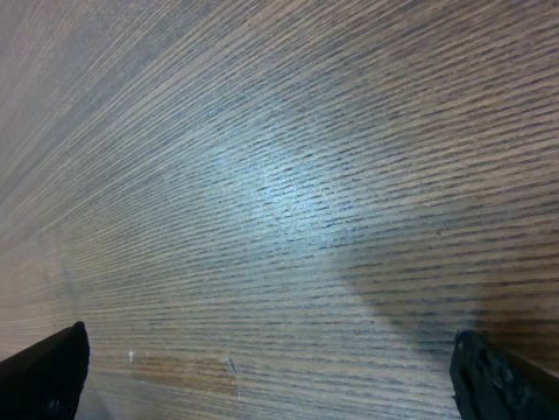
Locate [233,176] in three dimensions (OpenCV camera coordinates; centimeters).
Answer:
(-1.9, -1.3, 15.2)

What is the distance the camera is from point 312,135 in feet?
0.422

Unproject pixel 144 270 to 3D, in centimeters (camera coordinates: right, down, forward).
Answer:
(-7.1, 3.2, 19.8)

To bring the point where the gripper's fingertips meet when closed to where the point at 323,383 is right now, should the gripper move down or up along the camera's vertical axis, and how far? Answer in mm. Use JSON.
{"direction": "down", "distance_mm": 28}

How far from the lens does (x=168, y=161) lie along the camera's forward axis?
177 mm

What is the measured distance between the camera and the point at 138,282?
0.666 ft

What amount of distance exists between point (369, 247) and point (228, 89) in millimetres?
82

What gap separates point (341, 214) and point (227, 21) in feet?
0.287

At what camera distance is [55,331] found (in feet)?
0.921

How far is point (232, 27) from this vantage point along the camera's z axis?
0.145m

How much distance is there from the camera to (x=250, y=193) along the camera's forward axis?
14.8 centimetres

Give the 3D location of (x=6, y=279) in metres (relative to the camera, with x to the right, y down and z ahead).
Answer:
(-0.249, 0.063, 0.336)

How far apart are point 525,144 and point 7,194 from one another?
36.3cm

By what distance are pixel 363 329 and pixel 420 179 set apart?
0.052m

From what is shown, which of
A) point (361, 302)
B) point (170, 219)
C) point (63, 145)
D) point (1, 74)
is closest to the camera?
point (361, 302)

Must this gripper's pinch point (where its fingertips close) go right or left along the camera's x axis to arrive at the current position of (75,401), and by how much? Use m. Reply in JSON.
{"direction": "left", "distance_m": 0.046}

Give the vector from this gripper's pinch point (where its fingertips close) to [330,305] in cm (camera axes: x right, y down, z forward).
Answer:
(2.0, -0.2, 3.6)

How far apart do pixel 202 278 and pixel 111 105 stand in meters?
0.108

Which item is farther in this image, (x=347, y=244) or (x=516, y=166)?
(x=347, y=244)

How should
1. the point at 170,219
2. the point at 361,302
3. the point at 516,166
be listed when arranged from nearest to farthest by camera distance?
the point at 516,166 → the point at 361,302 → the point at 170,219

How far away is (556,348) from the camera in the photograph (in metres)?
0.093

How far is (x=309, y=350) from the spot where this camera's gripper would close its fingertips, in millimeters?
49

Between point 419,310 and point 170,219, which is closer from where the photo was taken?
point 419,310

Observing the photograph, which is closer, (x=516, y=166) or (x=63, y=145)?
(x=516, y=166)

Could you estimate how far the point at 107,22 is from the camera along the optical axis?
0.640 ft

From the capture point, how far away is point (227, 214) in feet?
0.514

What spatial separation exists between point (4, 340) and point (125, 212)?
27.2 cm
